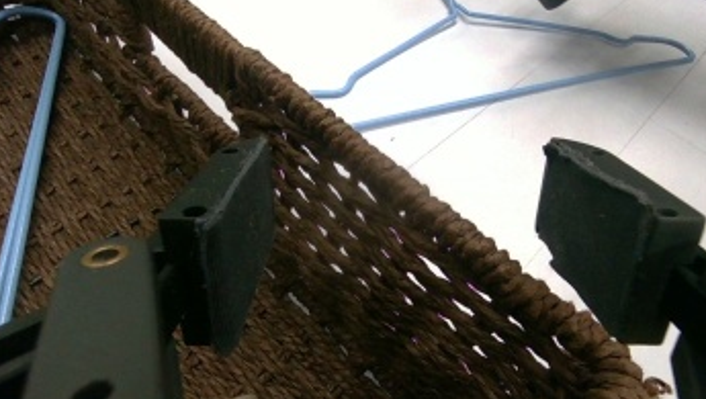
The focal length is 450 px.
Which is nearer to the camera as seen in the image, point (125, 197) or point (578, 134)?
point (125, 197)

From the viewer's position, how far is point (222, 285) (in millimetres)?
81

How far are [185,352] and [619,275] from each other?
0.178 metres

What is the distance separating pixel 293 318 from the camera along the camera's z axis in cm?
21.1

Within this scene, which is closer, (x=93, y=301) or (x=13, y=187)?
(x=93, y=301)

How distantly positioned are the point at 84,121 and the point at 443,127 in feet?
0.727

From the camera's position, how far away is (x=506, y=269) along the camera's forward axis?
0.346 feet

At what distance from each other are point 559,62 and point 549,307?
12.78 inches

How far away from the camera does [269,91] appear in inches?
5.83

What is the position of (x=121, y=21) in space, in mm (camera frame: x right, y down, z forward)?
(-106, -82, 211)

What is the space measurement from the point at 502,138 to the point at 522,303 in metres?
0.221

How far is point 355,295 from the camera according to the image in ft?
0.547

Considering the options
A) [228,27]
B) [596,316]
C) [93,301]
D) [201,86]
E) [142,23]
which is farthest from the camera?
[228,27]

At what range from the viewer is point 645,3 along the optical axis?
0.441m

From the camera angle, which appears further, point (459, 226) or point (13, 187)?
point (13, 187)

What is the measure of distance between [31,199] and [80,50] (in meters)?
0.125

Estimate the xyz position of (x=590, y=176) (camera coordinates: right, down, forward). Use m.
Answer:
(0.051, -0.005, 0.092)

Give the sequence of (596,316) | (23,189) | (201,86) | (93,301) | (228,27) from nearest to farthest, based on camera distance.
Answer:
(93,301), (596,316), (23,189), (201,86), (228,27)

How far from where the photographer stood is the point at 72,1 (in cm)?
24.9

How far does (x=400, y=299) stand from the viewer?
0.145 m

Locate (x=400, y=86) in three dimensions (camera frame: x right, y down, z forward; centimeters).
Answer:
(3.5, -8.2, 32.4)

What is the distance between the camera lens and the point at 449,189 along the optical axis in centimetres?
27.3

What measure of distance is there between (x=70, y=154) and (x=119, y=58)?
6.4 cm
